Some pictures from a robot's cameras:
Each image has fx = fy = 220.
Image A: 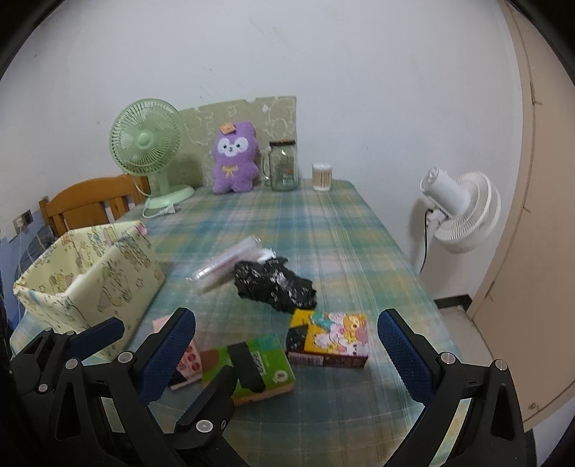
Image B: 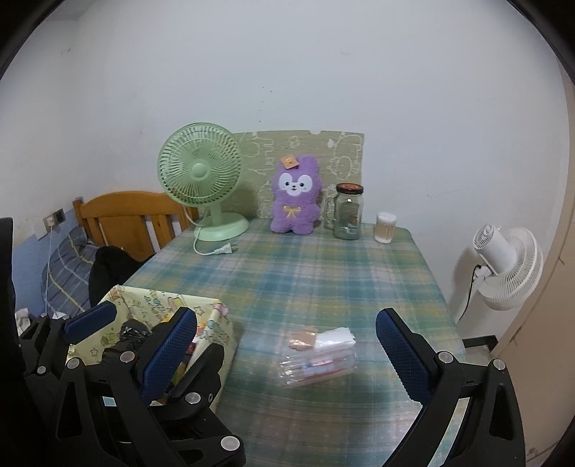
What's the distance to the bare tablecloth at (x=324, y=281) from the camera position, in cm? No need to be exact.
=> 44
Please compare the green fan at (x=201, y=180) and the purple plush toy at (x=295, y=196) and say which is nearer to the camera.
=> green fan
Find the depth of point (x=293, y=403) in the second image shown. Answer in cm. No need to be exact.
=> 22
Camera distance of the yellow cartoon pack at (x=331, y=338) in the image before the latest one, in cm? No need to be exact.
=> 18
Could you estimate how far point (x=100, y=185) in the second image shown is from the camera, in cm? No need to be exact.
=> 79
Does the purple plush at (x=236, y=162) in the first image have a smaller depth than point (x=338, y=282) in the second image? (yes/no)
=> no
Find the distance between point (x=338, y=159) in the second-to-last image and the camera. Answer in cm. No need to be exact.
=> 66
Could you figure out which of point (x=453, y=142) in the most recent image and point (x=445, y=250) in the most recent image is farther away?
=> point (x=445, y=250) in the most recent image
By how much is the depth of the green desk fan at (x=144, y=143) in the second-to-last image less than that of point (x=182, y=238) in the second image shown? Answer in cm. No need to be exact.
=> 19
